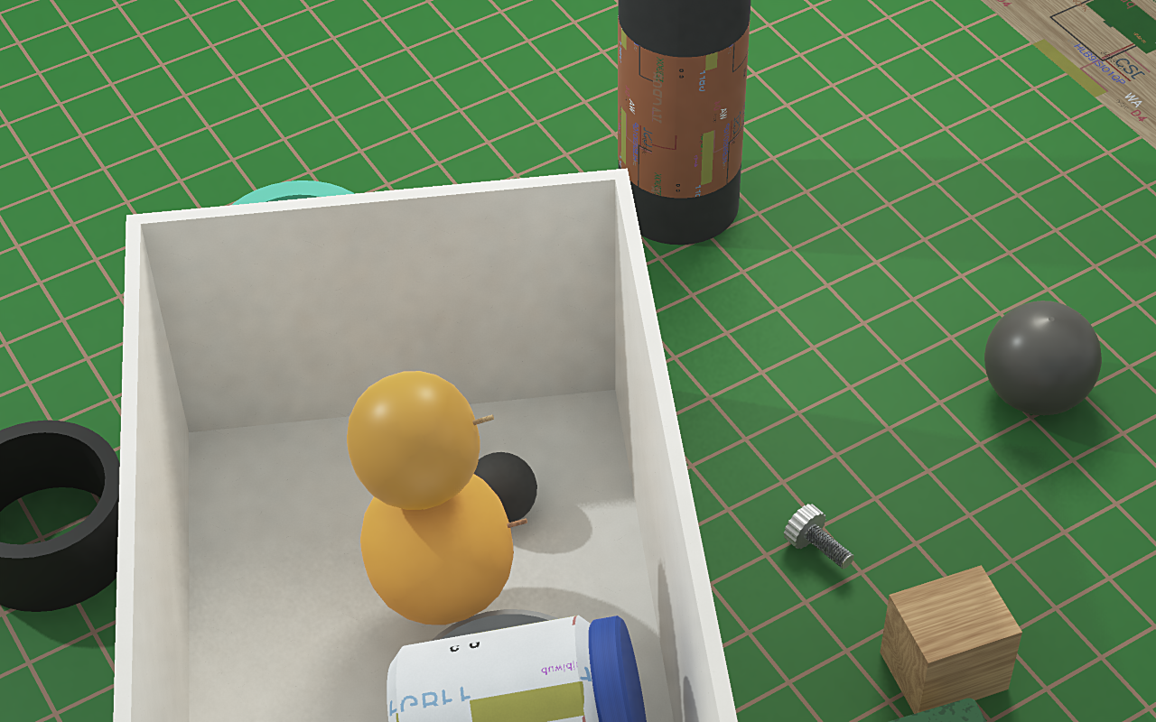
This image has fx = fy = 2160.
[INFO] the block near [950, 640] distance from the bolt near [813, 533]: 11.7 cm
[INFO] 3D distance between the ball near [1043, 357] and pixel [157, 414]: 48.0 cm
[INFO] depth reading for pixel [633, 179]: 130.7 cm
